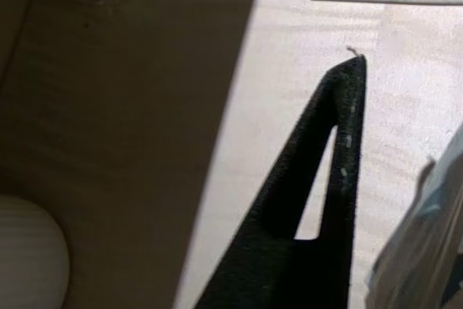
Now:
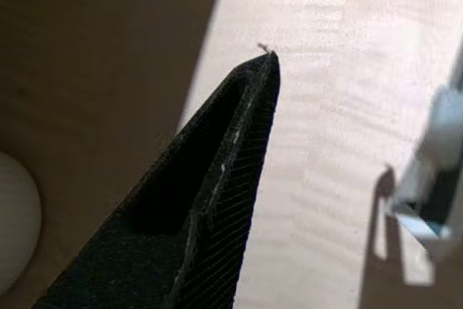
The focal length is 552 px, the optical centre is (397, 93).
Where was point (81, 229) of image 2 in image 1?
[110, 279]
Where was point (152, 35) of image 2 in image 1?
[178, 79]
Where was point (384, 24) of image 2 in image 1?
[416, 67]
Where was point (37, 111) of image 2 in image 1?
[63, 157]
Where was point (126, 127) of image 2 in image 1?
[154, 174]
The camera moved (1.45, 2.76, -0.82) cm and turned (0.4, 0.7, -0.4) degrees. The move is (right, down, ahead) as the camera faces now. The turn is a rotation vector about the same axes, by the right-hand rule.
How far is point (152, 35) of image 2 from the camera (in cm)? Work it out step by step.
Same point in image 1: (178, 79)
Lens distortion: small
With the camera's turn undone = (178, 79) rotated by (-0.4, -0.7, 0.4) degrees = (170, 81)
Disparity in y = 81 - 35 = 46 px
Pixels from centre = 81 - 93 = -12 px
Depth = (focal length · move down - pixels from centre · move ahead) / disparity = (552 · 2.76 - (-12) · (-0.82)) / 46 = (1523.52 - 9.84) / 46 = 1513.68 / 46 = 32.9 cm
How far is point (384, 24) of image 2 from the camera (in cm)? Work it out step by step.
Same point in image 1: (416, 67)
Lens distortion: small
With the camera's turn undone = (416, 67) rotated by (-0.4, -0.7, 0.4) degrees = (409, 71)
Disparity in y = 71 - 24 = 47 px
Pixels from centre = 71 - 93 = -22 px
Depth = (focal length · move down - pixels from centre · move ahead) / disparity = (552 · 2.76 - (-22) · (-0.82)) / 47 = (1523.52 - 18.04) / 47 = 1505.48 / 47 = 32.0 cm
